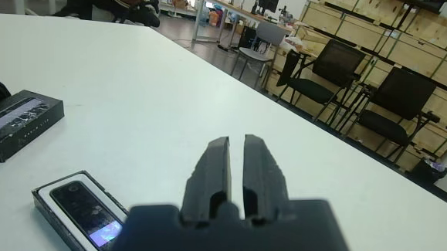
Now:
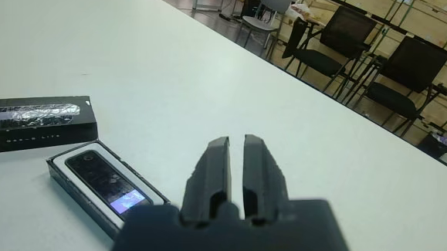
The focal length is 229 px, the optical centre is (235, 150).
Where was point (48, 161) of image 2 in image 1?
[33, 191]
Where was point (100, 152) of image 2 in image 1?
[86, 183]
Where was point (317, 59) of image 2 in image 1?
[310, 87]
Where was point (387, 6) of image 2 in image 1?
[376, 39]
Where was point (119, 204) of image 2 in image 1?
[98, 236]
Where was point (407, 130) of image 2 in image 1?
[400, 155]
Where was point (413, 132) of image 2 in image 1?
[406, 158]
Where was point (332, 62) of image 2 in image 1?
[324, 91]
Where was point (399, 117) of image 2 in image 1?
[391, 144]
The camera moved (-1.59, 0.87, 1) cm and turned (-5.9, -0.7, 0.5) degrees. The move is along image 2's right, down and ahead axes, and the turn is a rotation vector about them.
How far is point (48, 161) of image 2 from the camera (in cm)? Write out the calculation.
Match in image 1: (33, 191)
Lens distortion: small
Corrected for the turn = (33, 191) rotated by (5.9, 0.7, -0.5) degrees = (41, 168)
Parallax in x = 41 - 48 = -7 px, too small to triangulate
Depth ~ 20.2 cm
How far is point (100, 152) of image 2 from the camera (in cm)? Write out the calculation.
Match in image 1: (86, 183)
Lens distortion: small
Corrected for the turn = (86, 183) rotated by (5.9, 0.7, -0.5) degrees = (92, 160)
Parallax in x = 92 - 100 = -8 px, too small to triangulate
Depth ~ 22.6 cm
